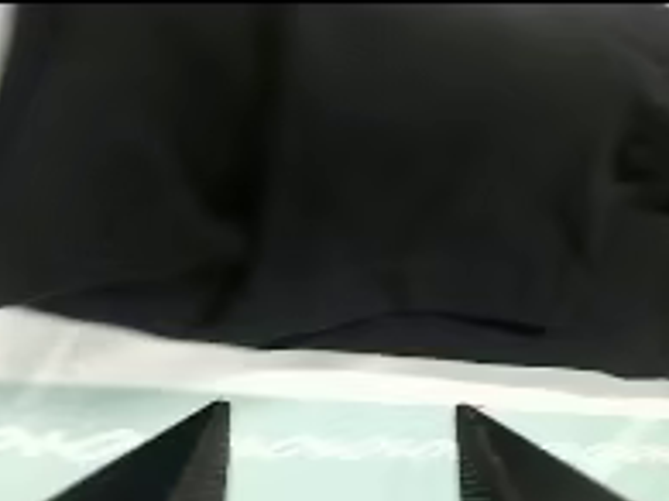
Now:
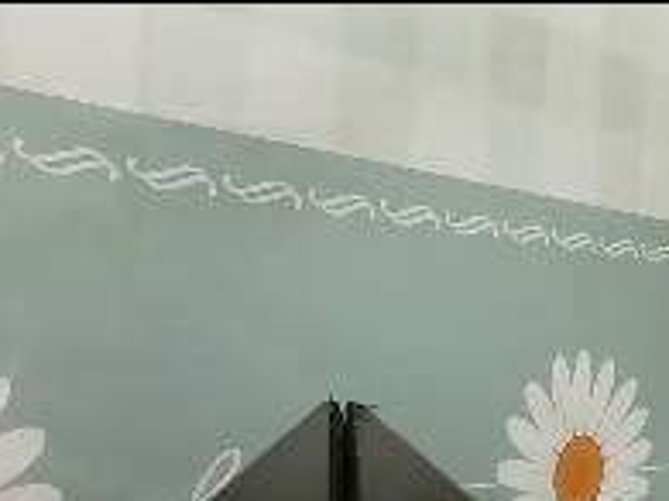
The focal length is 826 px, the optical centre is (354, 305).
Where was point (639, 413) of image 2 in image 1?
out of view
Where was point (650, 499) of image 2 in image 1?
out of view
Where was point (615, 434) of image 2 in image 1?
out of view
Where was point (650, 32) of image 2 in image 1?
out of view
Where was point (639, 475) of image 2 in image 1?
out of view
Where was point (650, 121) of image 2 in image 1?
out of view
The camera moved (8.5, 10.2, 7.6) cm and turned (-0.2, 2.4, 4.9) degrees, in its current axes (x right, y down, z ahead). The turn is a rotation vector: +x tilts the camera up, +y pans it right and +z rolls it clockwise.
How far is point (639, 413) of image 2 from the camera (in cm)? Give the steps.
Same point in image 1: out of view, so can't triangulate
Depth ≈ 42.3 cm
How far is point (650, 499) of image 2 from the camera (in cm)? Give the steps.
Same point in image 1: out of view, so can't triangulate
Depth ≈ 43.1 cm
